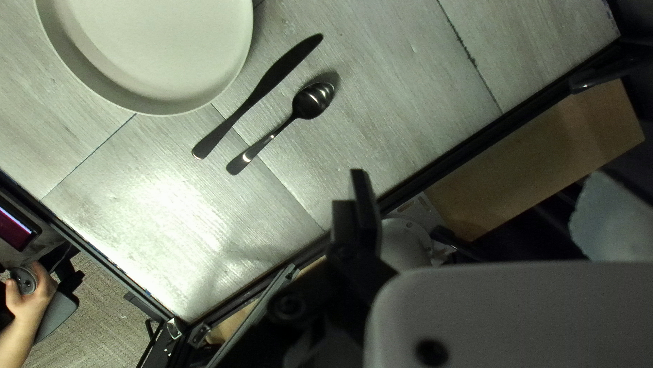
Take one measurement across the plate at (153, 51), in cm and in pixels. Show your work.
True size ≈ 22.7 cm
Edges: (60, 57), (246, 57)
Size in the image = 246 - 60 = 186 px
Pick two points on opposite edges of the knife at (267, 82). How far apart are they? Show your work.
True size ≈ 23.8 cm
Edges: (193, 156), (316, 34)
Size in the image = √((316 - 193)² + (156 - 34)²) = 173 px
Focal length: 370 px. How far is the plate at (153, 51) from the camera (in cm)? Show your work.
Distance = focal length × true size / size in the image = 370 × 22.7 / 186 = 45.2 cm
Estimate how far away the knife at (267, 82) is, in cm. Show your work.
Distance = focal length × true size / size in the image = 370 × 23.8 / 173 = 50.9 cm
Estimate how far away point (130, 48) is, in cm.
46.5
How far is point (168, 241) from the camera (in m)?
0.582
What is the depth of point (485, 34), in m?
0.468
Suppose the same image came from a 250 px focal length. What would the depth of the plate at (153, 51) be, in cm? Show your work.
Distance = focal length × true size / size in the image = 250 × 22.7 / 186 = 30.5 cm
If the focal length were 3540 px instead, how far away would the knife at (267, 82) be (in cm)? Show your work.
Distance = focal length × true size / size in the image = 3540 × 23.8 / 173 = 487.0 cm
